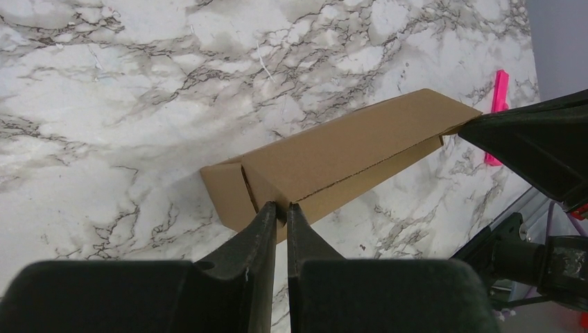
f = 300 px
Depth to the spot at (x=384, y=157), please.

around 177 mm

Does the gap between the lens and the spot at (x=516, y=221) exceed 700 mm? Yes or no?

no

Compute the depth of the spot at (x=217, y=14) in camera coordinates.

around 249 mm

